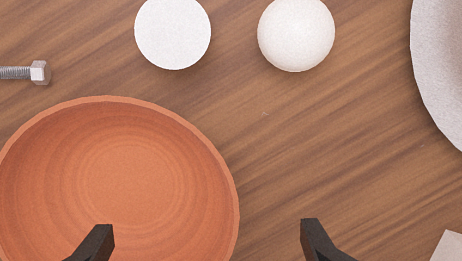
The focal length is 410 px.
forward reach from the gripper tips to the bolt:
0.104 m.
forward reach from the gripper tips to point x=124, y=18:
0.118 m.
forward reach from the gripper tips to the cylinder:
0.088 m.
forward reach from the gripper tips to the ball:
0.079 m.
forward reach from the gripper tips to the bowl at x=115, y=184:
0.112 m.
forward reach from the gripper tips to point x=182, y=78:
0.119 m.
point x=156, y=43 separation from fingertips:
0.112 m.
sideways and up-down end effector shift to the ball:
0.043 m to the right / 0.068 m up.
